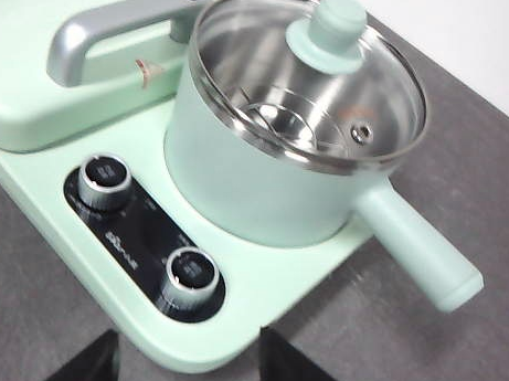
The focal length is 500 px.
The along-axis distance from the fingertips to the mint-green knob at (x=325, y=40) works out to 20.6cm.
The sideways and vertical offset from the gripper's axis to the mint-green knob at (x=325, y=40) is 7.9cm right and 6.8cm up.
